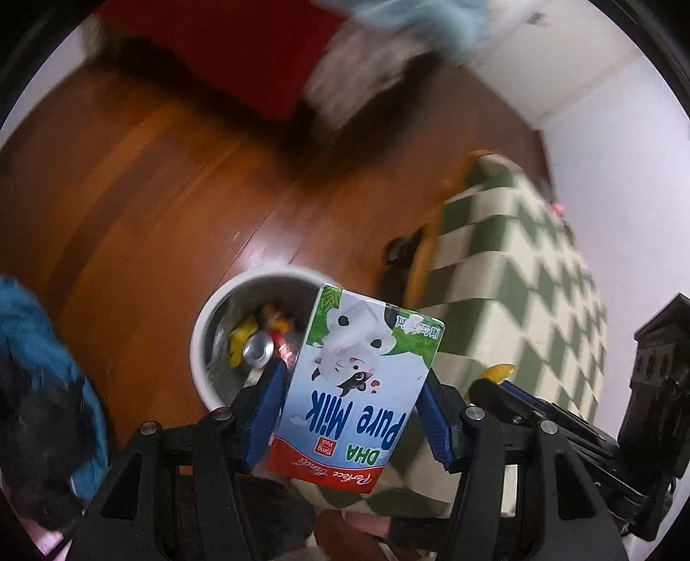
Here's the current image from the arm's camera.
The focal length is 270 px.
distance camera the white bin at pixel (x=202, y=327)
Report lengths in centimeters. 29.6
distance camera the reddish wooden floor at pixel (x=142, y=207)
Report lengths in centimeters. 51.0
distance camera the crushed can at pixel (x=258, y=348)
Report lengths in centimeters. 43.7
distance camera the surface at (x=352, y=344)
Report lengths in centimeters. 9.6
